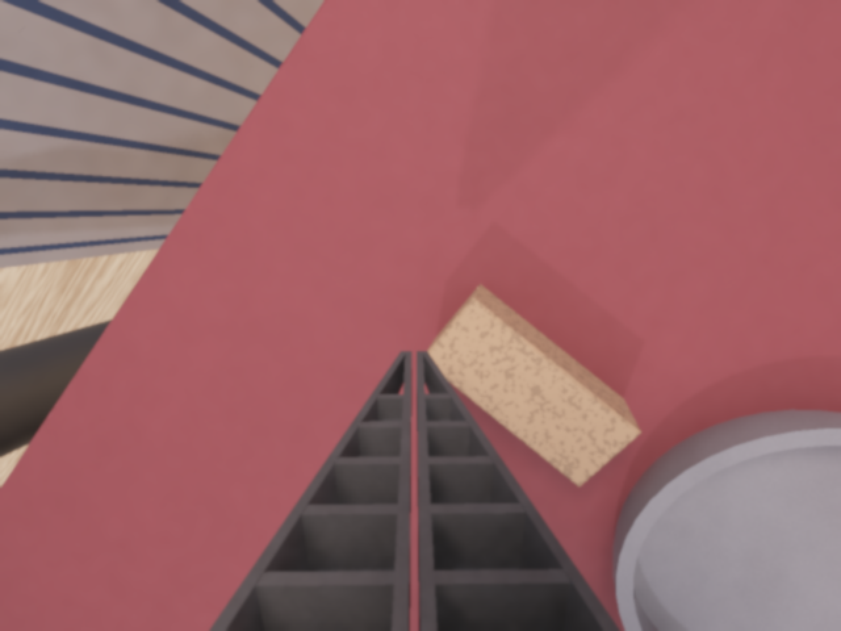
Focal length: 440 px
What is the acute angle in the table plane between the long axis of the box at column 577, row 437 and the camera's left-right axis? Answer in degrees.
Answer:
37
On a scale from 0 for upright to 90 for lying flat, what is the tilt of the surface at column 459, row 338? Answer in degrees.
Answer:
90
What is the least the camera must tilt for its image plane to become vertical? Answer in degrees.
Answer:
71
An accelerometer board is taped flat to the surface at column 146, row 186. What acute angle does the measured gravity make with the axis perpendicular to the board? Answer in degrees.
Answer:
90
